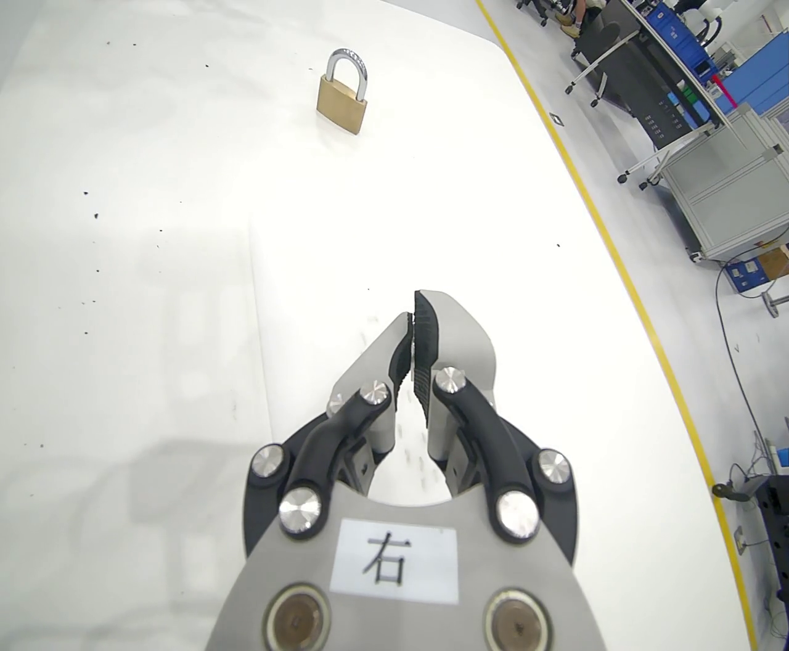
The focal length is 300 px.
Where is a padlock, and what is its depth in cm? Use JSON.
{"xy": [341, 101], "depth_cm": 26.1}
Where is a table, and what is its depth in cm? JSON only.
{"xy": [153, 153], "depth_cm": 20.2}
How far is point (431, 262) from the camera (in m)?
0.256
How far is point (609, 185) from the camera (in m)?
2.242
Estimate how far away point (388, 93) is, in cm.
32.5
